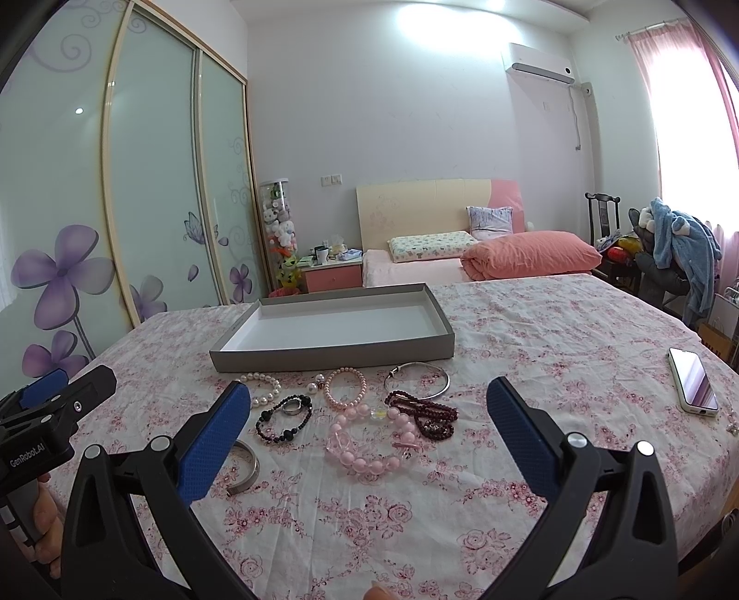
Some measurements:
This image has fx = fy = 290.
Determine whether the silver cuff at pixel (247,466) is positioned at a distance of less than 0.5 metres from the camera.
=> Yes
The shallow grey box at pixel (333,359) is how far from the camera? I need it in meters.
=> 0.341 metres
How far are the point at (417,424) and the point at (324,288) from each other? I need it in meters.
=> 2.013 metres
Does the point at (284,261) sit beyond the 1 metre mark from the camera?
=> Yes
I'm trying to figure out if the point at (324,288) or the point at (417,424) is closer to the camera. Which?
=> The point at (417,424)
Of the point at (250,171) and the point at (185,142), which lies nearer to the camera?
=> The point at (185,142)
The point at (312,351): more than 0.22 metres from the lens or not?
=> Yes
